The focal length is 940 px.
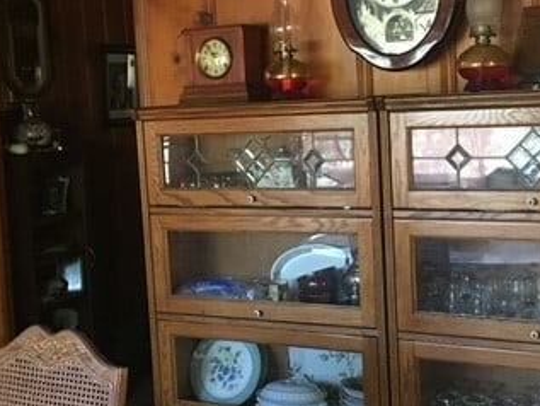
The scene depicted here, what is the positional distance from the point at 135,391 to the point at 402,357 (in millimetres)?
2588

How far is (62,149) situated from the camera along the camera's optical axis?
4484 mm

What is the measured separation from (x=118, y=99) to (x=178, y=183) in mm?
2154

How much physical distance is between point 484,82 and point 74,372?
134 cm

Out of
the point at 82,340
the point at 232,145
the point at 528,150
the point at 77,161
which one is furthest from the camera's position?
the point at 77,161

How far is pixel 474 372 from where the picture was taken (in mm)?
2660

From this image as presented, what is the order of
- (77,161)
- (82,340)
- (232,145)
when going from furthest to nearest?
(77,161) > (232,145) > (82,340)

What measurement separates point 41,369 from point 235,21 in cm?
155

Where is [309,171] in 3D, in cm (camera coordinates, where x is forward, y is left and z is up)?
(284, -12, 10)

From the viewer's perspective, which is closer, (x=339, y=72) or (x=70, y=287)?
(x=339, y=72)

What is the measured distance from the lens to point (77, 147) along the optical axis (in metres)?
4.74

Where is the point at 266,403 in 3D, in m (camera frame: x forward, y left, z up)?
(2.96, 0.01, -0.63)

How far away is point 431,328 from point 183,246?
905mm

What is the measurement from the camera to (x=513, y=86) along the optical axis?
8.44 feet

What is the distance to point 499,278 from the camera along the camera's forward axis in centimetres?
260

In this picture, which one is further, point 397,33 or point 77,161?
point 77,161

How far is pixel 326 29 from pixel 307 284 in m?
0.83

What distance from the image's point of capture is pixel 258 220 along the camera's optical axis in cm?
287

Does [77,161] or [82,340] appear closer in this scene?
[82,340]

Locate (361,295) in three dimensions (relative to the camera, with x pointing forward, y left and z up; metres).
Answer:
(2.69, -0.27, -0.27)

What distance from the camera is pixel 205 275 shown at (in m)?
3.09

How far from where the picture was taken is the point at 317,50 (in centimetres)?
307

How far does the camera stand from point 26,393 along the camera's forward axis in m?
2.13
